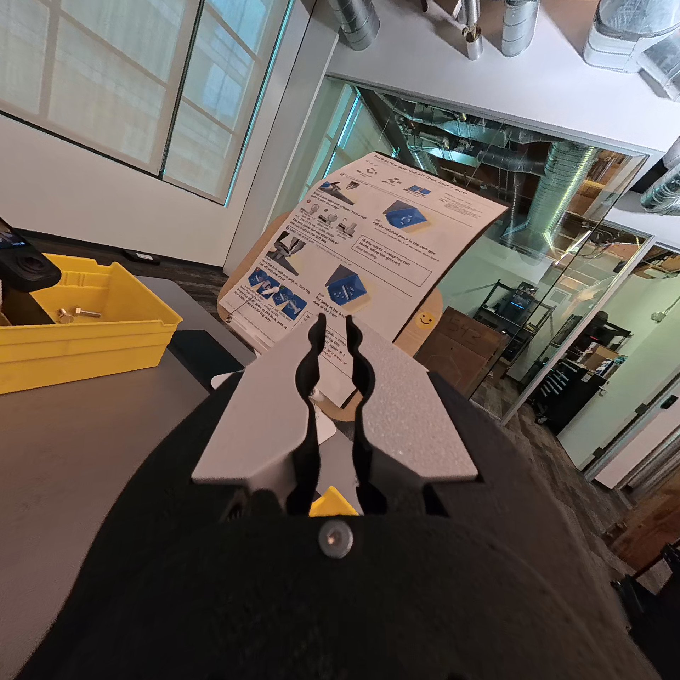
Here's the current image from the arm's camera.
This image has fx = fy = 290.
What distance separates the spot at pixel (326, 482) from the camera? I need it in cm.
Approx. 45.0 centimeters
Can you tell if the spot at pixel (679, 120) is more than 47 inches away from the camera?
Yes
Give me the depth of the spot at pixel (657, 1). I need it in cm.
Approx. 148.9 centimeters
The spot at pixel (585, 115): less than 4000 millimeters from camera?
Yes
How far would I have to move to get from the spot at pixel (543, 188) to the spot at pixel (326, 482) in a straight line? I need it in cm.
Approx. 498.2 centimeters
